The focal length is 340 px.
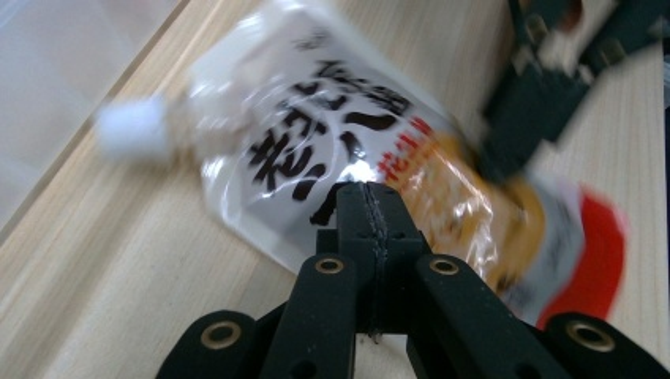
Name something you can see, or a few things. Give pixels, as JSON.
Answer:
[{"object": "white cap", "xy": [133, 131]}]

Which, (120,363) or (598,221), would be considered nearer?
(120,363)

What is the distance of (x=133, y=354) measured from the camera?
98 millimetres

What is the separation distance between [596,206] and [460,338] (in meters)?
0.098

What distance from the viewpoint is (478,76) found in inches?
6.07

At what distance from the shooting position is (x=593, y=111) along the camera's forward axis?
157 mm

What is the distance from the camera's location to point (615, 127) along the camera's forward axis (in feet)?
0.511

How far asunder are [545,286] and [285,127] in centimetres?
8.4

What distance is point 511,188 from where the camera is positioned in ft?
0.364

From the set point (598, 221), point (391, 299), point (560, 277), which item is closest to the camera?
point (391, 299)

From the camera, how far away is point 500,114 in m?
0.104

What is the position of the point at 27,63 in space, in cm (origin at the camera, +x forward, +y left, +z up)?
(8.3, 7.5, 3.1)

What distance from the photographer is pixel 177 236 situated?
0.366 feet

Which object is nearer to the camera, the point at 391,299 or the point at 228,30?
the point at 391,299

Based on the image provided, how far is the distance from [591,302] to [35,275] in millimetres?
161

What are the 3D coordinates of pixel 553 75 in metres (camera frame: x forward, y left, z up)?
(0.096, -0.062, 0.032)

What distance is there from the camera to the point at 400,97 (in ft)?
0.345
